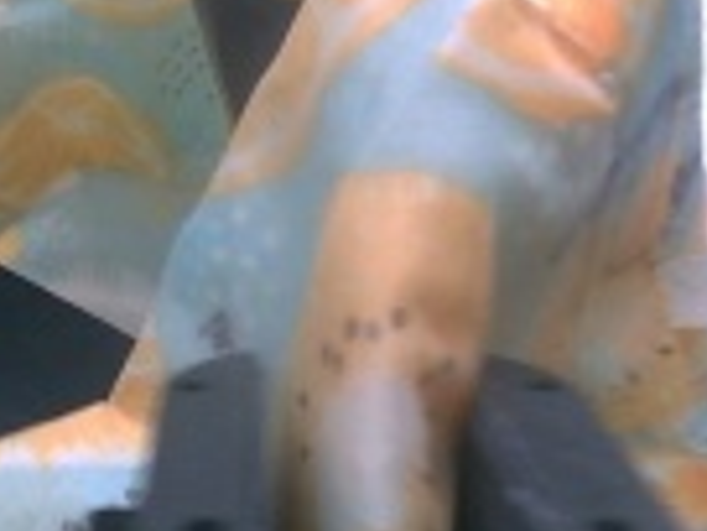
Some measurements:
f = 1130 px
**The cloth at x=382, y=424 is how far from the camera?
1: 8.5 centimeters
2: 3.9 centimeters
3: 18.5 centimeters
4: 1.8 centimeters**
1: 8.5 centimeters

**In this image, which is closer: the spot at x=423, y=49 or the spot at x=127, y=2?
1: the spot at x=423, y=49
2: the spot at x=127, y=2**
1: the spot at x=423, y=49

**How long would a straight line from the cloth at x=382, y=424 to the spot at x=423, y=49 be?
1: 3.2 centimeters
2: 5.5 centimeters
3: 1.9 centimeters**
1: 3.2 centimeters

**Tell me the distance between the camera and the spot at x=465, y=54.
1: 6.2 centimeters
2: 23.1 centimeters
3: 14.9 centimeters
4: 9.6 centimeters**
4: 9.6 centimeters

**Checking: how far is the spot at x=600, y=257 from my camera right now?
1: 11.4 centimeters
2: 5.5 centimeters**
1: 11.4 centimeters

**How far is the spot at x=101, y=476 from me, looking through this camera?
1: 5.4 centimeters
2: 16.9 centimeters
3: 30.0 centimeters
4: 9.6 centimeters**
4: 9.6 centimeters

